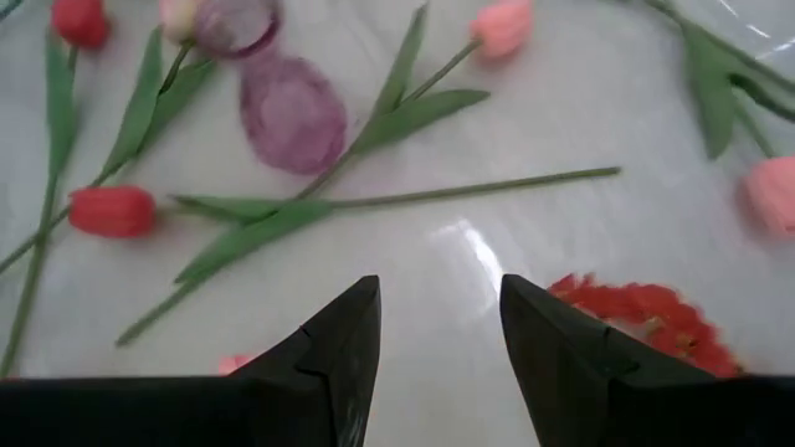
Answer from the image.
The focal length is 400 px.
- Trimming a strip off just one side edge, which side, left or right, would you crop to cut out the leaf at [420, 112] but keep the pink tulip at [772, 179]?
- Left.
- If I'm facing the camera, should I look to my left or right of the pink tulip at [772, 179] to find the leaf at [420, 112]?
- Right.
- Viewing this photo on a small screen that starts at the top and scrolls down, which of the green stem at [473, 45] or the pink tulip at [772, 179] comes into view last?
- The pink tulip.
